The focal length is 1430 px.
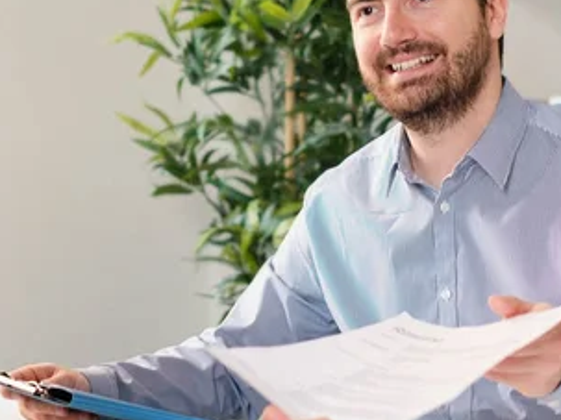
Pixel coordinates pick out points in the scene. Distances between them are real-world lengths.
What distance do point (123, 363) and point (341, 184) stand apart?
0.47m

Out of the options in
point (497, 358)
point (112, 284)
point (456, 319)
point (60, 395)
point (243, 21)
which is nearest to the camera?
point (497, 358)

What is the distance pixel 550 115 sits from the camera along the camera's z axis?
202 centimetres

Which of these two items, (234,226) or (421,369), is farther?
(234,226)

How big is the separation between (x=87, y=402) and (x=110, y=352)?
237 cm

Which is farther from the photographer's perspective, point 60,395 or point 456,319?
point 456,319

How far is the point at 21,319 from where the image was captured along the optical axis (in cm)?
356

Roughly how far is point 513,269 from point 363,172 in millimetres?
299

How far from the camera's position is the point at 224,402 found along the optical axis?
1924mm

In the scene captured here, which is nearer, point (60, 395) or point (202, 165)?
point (60, 395)

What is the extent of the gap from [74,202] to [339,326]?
173cm

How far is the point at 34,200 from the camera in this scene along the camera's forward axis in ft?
11.8

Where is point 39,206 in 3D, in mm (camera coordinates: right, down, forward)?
(-608, -9, 3608)

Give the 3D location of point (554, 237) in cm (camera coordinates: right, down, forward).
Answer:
(36, 4, 192)

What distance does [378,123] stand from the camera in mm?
3248

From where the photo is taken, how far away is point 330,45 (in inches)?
124

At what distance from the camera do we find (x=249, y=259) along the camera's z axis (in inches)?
125

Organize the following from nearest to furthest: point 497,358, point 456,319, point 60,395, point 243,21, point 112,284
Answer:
point 497,358 → point 60,395 → point 456,319 → point 243,21 → point 112,284

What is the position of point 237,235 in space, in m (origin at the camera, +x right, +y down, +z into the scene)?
(-0.10, 0.06, 3.30)

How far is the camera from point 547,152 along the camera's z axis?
1.97 m

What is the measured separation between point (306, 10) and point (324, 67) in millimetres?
234

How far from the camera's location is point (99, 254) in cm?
380

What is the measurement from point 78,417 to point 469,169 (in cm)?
66
